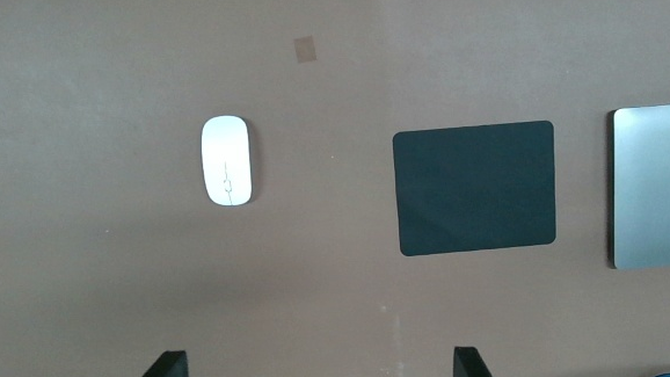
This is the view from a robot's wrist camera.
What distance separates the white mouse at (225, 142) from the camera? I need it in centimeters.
55.6
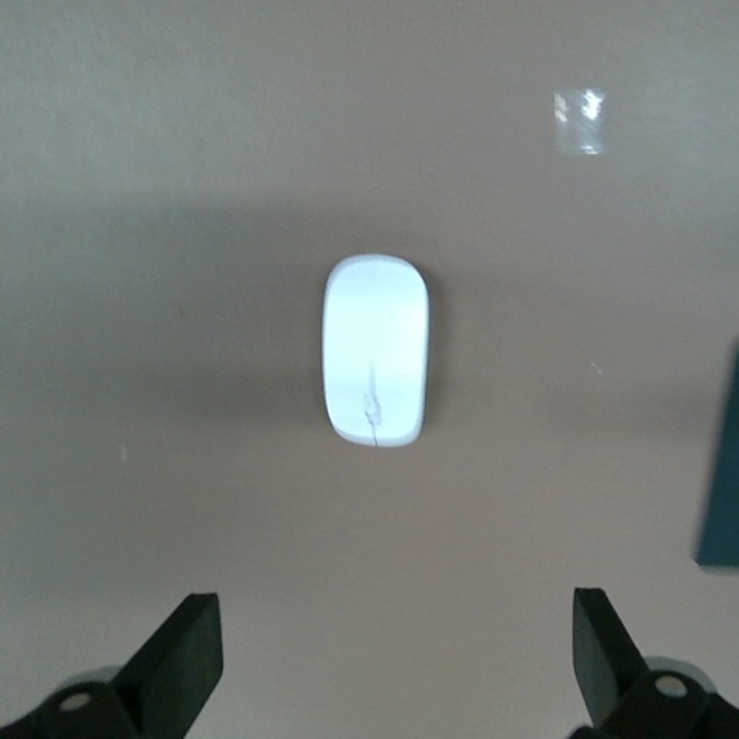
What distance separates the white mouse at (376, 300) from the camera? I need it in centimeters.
33.4
